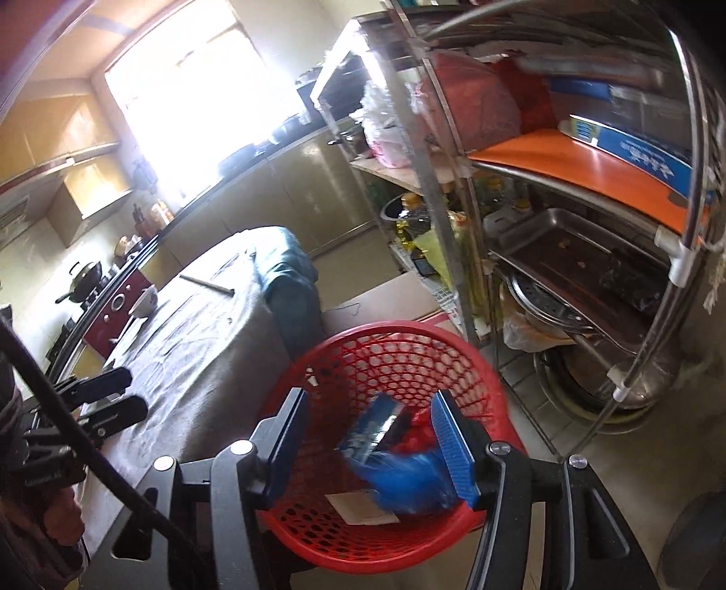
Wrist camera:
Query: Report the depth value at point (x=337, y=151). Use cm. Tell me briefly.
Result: In camera coordinates, point (x=337, y=151) has a depth of 136.1 cm.
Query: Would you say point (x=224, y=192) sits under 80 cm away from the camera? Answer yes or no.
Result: No
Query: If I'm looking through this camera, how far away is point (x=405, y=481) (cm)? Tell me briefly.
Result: Point (x=405, y=481) is at a depth of 21.3 cm.
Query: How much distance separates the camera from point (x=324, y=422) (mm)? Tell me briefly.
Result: From the viewpoint of this photo, point (x=324, y=422) is 326 mm away.
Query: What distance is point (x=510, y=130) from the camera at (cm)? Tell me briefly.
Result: The depth of point (x=510, y=130) is 35.7 cm.
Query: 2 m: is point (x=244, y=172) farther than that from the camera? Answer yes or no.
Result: No
